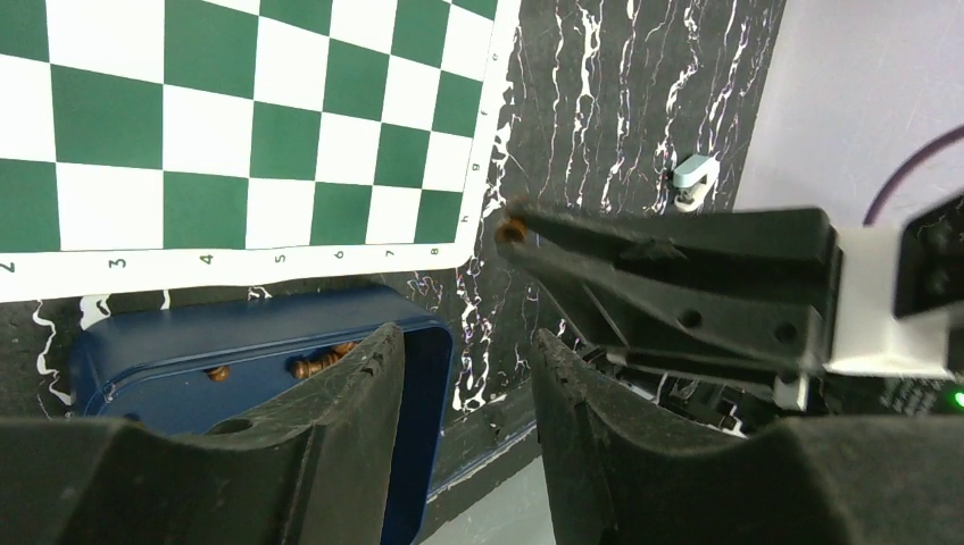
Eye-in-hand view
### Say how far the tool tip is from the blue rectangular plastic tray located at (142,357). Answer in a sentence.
Measured at the fingertips, my distance to the blue rectangular plastic tray is 141 millimeters.

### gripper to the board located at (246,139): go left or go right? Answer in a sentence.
In the photo, the board is found to the left of the gripper.

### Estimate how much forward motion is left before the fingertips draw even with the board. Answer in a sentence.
To be level with the board, the gripper must still advance 122 millimeters.

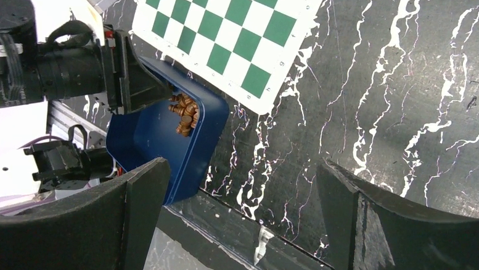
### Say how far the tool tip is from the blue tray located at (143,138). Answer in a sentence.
Measured at the fingertips, my distance to the blue tray is 411 millimeters.

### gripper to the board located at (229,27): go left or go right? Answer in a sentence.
In the photo, the board is found to the left of the gripper.

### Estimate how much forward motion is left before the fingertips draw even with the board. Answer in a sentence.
To be level with the board, the gripper must still advance 281 millimeters.

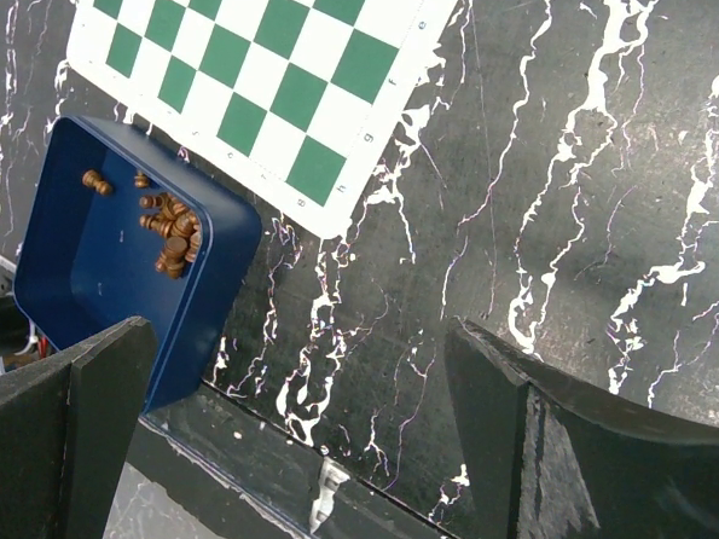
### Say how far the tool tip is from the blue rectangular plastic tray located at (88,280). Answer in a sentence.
Measured at the fingertips, my distance to the blue rectangular plastic tray is 409 millimeters.

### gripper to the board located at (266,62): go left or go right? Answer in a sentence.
In the photo, the board is found to the left of the gripper.

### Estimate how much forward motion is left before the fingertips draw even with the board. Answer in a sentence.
To be level with the board, the gripper must still advance 269 millimeters.

